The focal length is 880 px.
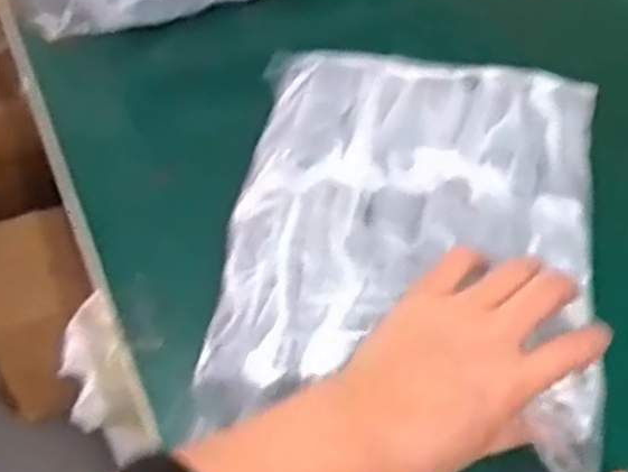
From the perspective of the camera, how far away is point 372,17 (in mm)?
755

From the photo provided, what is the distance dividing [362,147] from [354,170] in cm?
1.9

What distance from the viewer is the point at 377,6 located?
75.9 cm

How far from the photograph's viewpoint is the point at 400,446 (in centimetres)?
39.2

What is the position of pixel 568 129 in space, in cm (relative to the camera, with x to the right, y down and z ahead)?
(16.2, -6.8, 54.4)

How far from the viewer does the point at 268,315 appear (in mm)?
448

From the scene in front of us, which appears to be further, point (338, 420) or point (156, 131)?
point (156, 131)

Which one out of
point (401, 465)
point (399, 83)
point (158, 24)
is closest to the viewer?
point (401, 465)

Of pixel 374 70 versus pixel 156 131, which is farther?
pixel 156 131

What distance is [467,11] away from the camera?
773 millimetres

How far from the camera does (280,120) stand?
536 millimetres

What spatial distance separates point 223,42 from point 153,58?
0.185 feet

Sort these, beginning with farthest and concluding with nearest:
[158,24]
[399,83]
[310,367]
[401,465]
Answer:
[158,24] → [399,83] → [310,367] → [401,465]

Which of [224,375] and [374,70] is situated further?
[374,70]

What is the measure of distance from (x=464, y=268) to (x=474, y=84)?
0.599ft

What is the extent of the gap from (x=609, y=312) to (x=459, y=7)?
300 millimetres

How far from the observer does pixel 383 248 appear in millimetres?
473

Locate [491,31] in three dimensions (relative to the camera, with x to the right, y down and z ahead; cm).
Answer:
(15.8, -18.0, 76.1)

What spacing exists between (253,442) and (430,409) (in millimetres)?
79

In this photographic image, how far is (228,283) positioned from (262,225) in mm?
36

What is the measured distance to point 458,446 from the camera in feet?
1.32

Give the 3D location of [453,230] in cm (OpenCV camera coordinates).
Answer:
(7.8, -0.3, 48.1)

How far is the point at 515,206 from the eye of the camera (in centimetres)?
49.5
